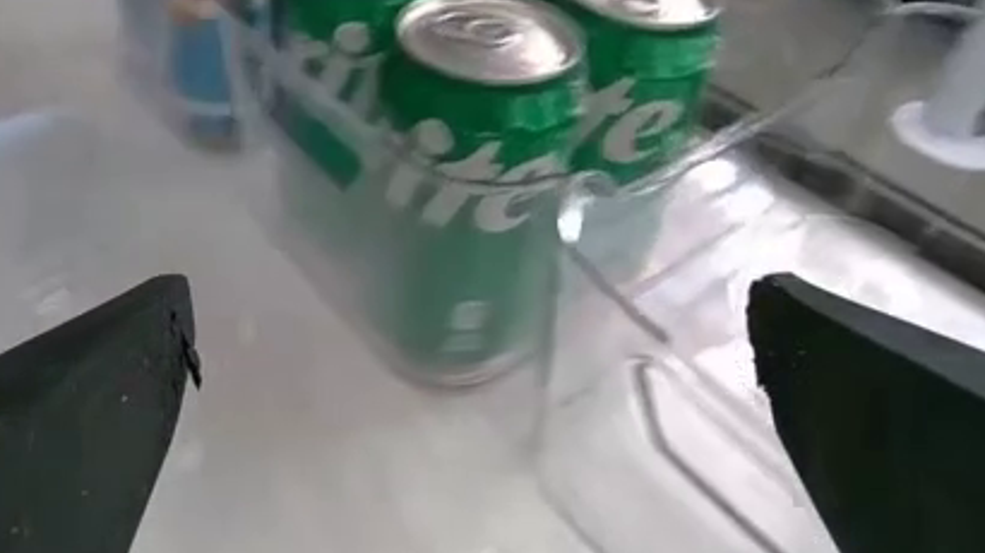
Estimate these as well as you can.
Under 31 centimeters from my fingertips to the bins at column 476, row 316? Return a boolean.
true
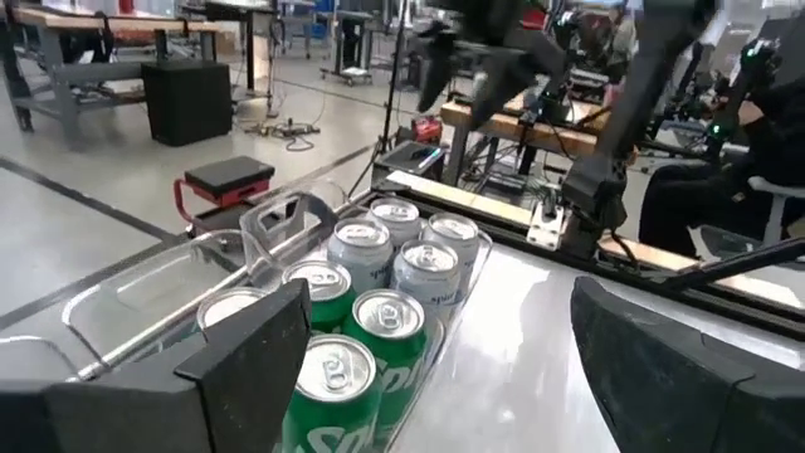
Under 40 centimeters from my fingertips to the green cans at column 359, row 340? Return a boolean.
true
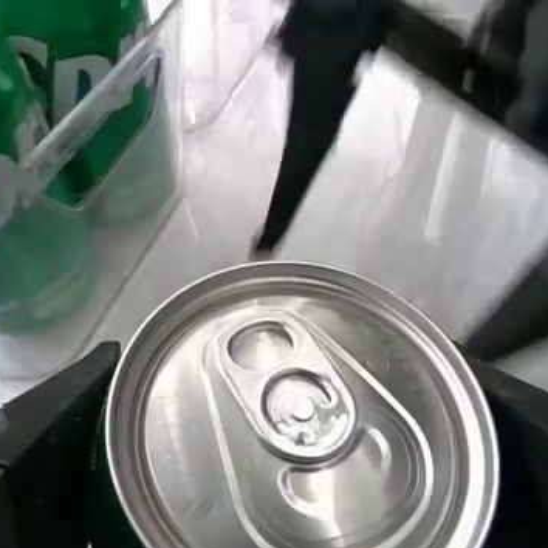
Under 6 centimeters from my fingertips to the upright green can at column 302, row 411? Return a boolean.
true
